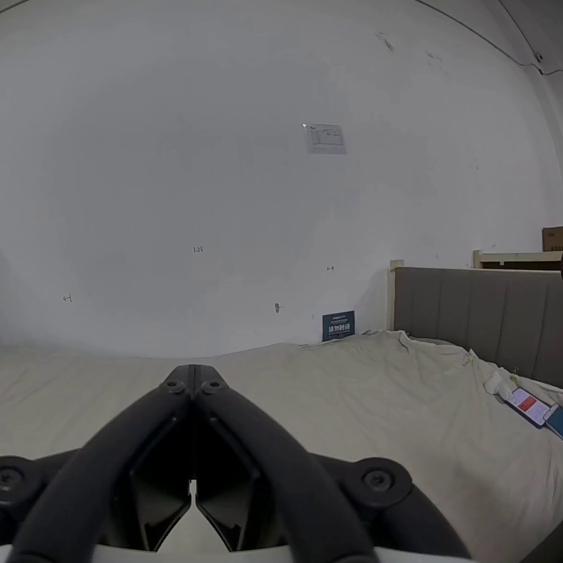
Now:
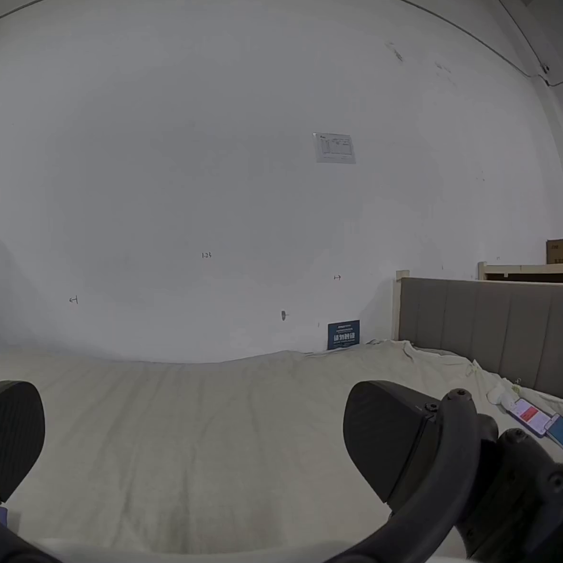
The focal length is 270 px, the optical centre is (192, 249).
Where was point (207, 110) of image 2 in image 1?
[195, 104]
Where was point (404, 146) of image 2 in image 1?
[396, 136]
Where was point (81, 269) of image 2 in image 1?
[73, 268]
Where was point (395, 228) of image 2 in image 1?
[388, 218]
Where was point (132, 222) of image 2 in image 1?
[123, 219]
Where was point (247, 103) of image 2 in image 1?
[235, 95]
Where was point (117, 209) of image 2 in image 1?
[108, 206]
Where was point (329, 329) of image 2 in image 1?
[324, 320]
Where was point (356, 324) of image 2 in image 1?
[351, 314]
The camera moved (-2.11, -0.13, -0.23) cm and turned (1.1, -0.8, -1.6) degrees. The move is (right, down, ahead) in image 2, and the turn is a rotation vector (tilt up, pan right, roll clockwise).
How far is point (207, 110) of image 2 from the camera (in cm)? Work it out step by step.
In image 1: (195, 104)
Lens distortion: too large to triangulate
Estimated depth ≈ 121.8 cm
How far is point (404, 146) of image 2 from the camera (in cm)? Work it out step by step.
In image 1: (396, 136)
Lens distortion: too large to triangulate
Estimated depth ≈ 114.1 cm
